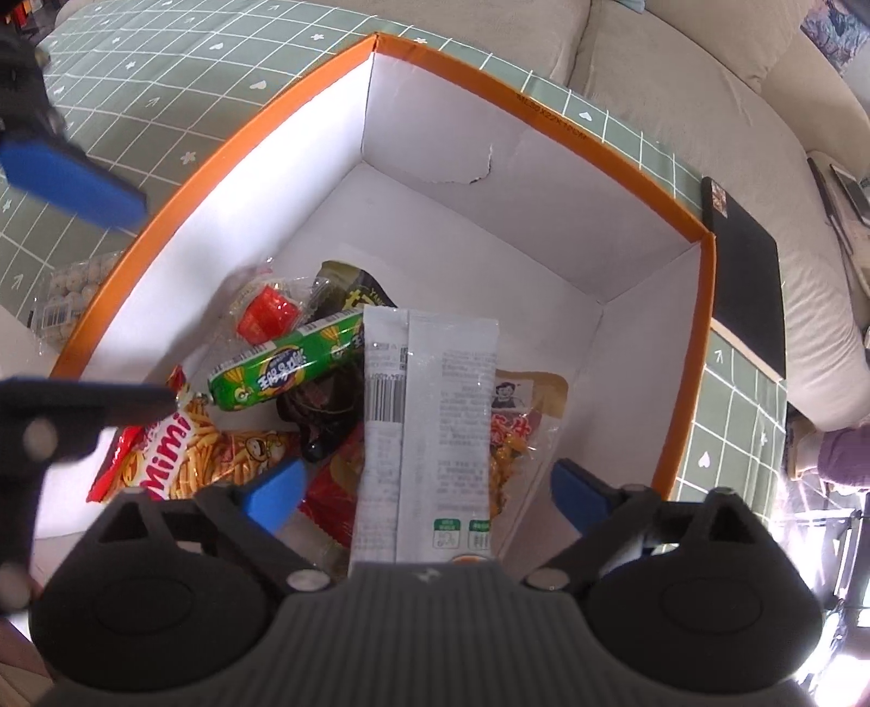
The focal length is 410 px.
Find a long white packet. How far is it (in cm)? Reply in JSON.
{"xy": [430, 425], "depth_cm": 16.9}
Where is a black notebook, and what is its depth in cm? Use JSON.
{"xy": [745, 294], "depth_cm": 31.9}
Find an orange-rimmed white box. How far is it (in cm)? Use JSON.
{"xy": [542, 177], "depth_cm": 20.4}
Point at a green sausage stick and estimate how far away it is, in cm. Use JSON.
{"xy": [283, 370], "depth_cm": 16.6}
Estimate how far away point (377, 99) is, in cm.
20.3
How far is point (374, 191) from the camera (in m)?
0.261
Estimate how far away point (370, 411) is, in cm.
16.8
